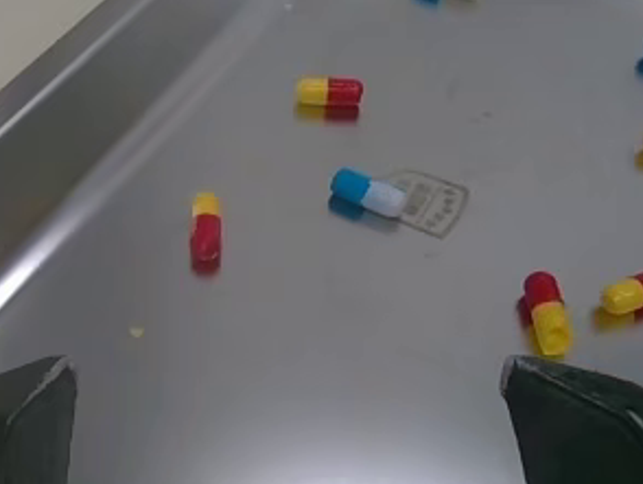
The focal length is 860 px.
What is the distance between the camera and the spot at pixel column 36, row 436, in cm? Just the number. 8
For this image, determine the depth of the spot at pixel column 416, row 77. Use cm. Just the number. 26
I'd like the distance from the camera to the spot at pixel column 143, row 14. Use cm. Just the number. 24
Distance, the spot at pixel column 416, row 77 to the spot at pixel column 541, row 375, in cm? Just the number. 18
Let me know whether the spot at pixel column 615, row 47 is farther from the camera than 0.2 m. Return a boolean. True
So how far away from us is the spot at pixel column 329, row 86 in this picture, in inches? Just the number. 10
